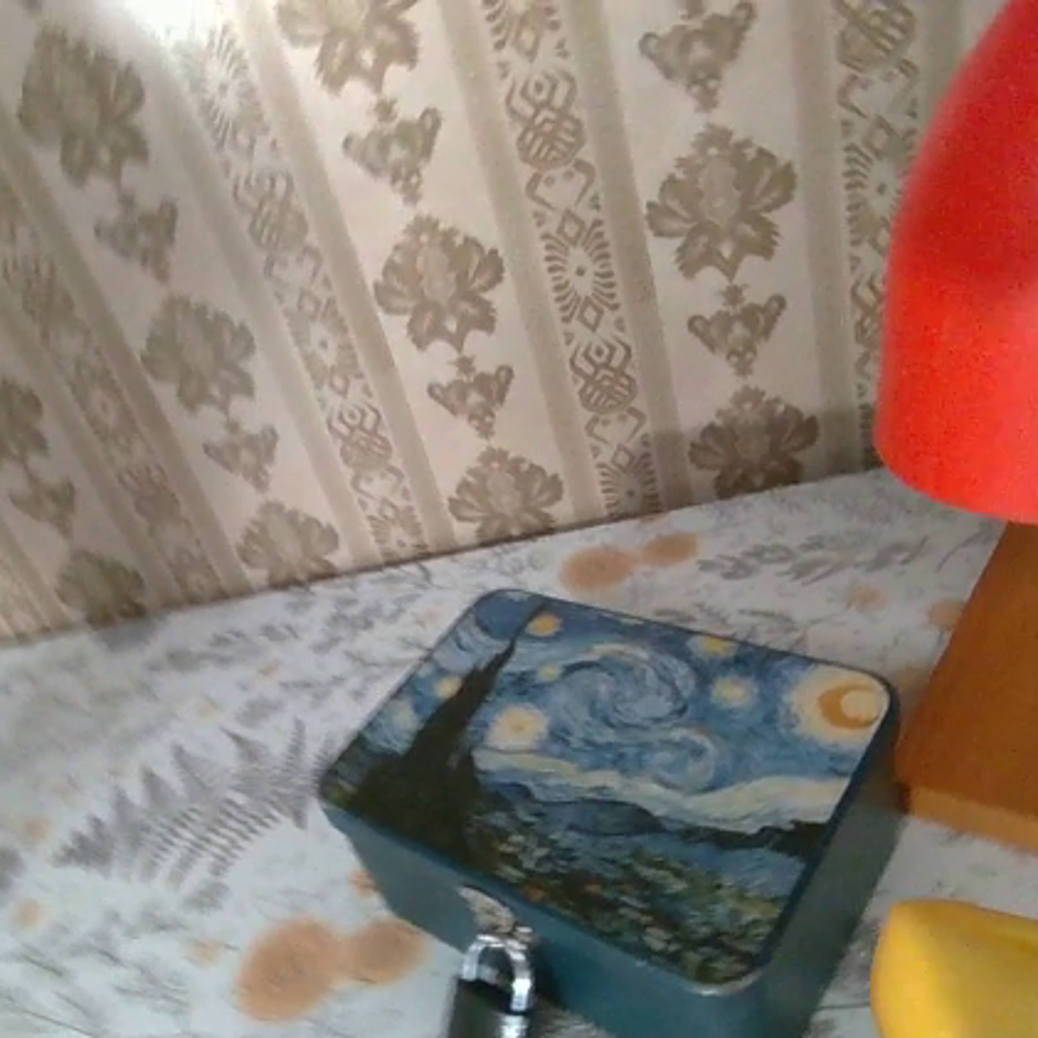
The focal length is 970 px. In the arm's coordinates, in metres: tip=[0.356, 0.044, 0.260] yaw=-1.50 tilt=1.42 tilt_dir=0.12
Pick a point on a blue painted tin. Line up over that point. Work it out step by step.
Blue painted tin: pixel (649, 785)
Going straight down, the gripper lands: below the picture
Gap right in the picture ≈ 0.035 m
Gap up in the picture ≈ 0.167 m
Picture right, in the arm's axes = (cos(yaw), sin(yaw)) = (cos(-1.50), sin(-1.50)) = (0.071, -0.997)
Picture up, in the arm's axes = (-sin(yaw), cos(yaw)) = (0.997, 0.071)
Move = gap right · picture right + gap up · picture up = 0.035 · (0.071, -0.997) + 0.167 · (0.997, 0.071) = (0.169, -0.023) m
Target = tip + move = (0.356, 0.044) + (0.169, -0.023) = (0.525, 0.021) m
Length of the move = √(0.169² + (-0.023)²) = 0.171 m
Lined up to begin with (within 0.02 m)? 0.171 ≥ 0.02, so no
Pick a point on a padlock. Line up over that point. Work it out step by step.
Padlock: pixel (494, 1007)
Going straight down, the gripper lands: below the picture
Gap right in the picture ≈ -0.036 m
Gap up in the picture ≈ 0.131 m
Picture right, in the arm's axes = (cos(yaw), sin(yaw)) = (cos(-1.50), sin(-1.50)) = (0.071, -0.997)
Picture up, in the arm's axes = (-sin(yaw), cos(yaw)) = (0.997, 0.071)
Move = gap right · picture right + gap up · picture up = -0.036 · (0.071, -0.997) + 0.131 · (0.997, 0.071) = (0.128, 0.045) m
Target = tip + move = (0.356, 0.044) + (0.128, 0.045) = (0.484, 0.089) m
Length of the move = √(0.128² + 0.045²) = 0.136 m
Lined up to begin with (within 0.02 m)? 0.136 ≥ 0.02, so no
